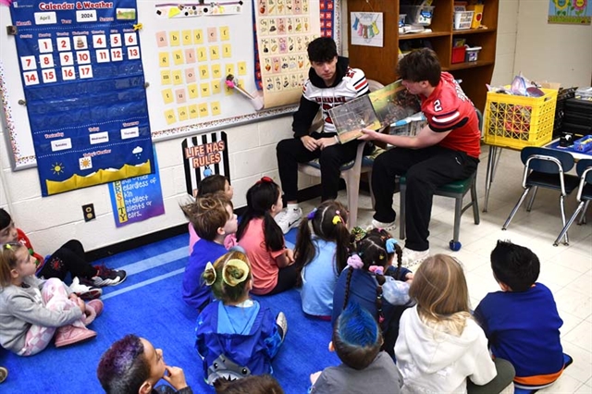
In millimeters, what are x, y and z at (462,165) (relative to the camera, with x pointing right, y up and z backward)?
(1073, 205, -3451)

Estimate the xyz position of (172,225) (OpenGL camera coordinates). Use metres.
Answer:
(-0.89, -0.20, -3.88)

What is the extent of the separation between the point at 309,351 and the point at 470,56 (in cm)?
358

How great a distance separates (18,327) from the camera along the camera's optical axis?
8.52 feet

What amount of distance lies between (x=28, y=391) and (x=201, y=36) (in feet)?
7.66

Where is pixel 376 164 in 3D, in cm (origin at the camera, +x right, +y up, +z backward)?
(55, 22, -366)

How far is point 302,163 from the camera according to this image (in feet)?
13.0

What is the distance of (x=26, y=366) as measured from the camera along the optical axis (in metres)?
2.59

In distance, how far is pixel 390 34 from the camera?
396 cm

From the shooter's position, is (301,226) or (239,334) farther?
(301,226)

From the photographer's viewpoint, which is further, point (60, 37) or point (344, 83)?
point (344, 83)

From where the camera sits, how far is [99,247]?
140 inches

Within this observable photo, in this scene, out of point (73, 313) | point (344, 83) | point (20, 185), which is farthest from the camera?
point (344, 83)

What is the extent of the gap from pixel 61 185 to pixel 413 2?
9.94 ft

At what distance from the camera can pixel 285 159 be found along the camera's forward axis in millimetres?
3930

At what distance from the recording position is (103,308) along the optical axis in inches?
119

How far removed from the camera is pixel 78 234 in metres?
3.45

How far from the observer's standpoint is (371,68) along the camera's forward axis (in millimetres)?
4176

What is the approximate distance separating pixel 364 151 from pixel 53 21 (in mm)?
2183

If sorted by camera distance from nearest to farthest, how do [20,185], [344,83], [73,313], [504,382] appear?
[504,382] < [73,313] < [20,185] < [344,83]

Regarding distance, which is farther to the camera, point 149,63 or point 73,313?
point 149,63

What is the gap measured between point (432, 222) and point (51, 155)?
264 centimetres

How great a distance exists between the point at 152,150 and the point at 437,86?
6.23ft
